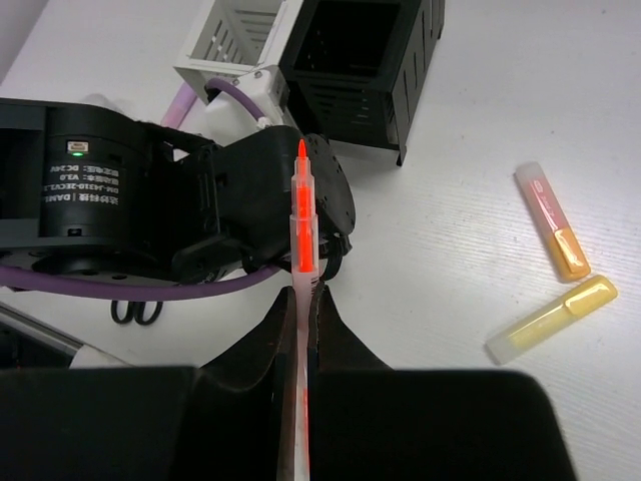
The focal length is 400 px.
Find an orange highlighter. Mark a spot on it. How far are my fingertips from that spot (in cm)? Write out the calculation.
Where the fingertips would meet: pixel (308, 294), depth ~ 14.9 cm
Orange highlighter: pixel (568, 256), depth ~ 35.0 cm
Forward = object depth - fingertip depth = 35.0 - 14.9 = 20.1 cm
Right of the fingertips ~ 22.5 cm
Down from the fingertips ~ -0.8 cm
Distance = sqrt(forward**2 + right**2 + down**2) = sqrt(20.1**2 + 22.5**2 + (-0.8)**2) = 30.2 cm
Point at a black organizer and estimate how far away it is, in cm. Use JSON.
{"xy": [355, 62], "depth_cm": 42.1}
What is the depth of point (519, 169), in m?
0.40
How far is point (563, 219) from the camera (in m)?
0.36
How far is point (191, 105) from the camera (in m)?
0.52
